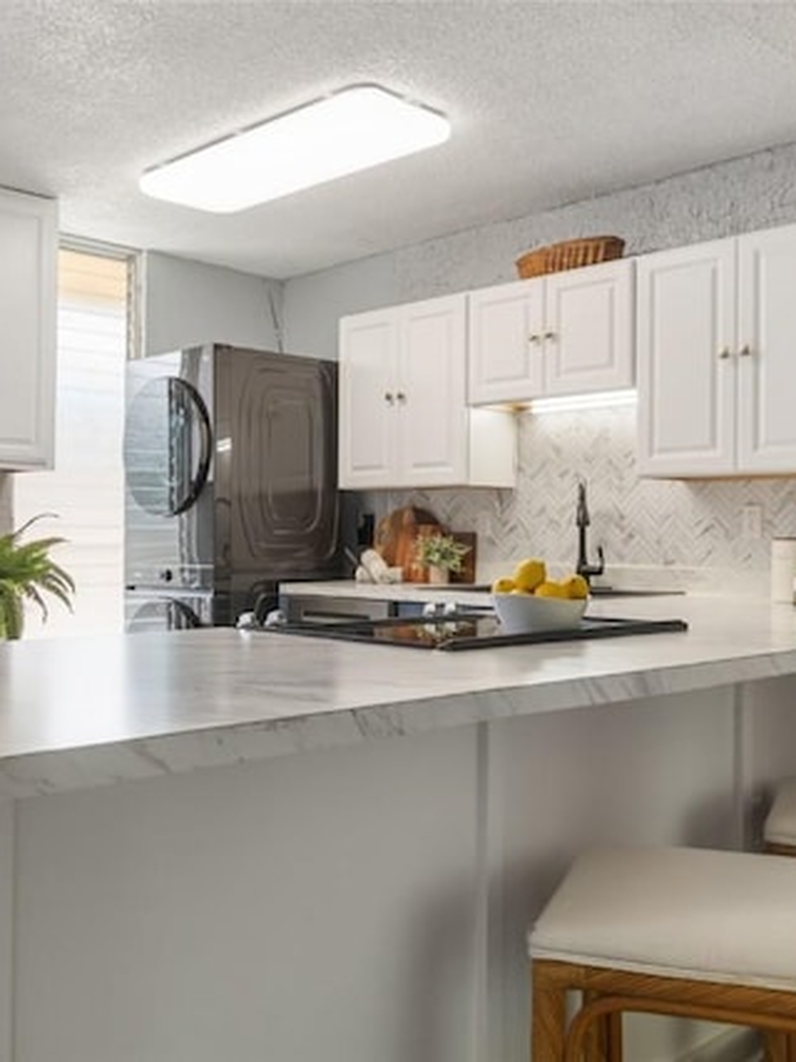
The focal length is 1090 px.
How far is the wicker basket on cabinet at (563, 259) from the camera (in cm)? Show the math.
Endpoints: (514, 267), (626, 242)
True span ~ 39.7 cm
Span in the image = sqrt((626 - 514)**2 + (267 - 242)**2) = 115 px
Depth = focal length * true span / span in the image = 1090 * 39.7 / 115 = 376.3 cm
